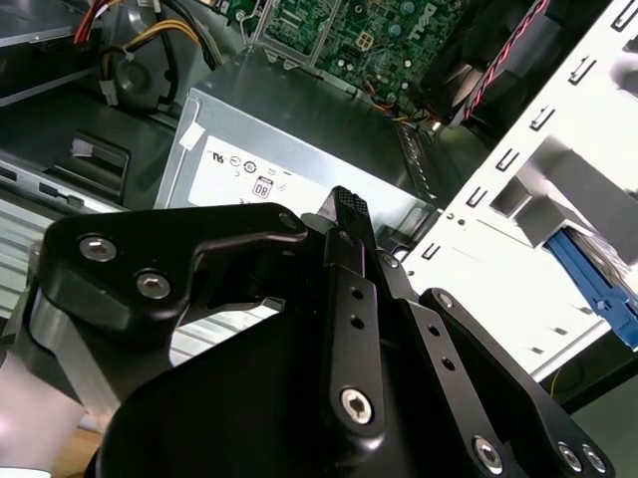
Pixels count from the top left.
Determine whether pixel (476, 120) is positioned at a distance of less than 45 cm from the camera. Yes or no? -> Yes.
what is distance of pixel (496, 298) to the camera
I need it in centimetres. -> 45.3
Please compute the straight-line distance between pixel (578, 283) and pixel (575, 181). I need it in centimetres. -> 8.5
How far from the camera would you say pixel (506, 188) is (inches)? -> 13.9
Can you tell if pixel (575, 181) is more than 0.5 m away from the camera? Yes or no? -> No.
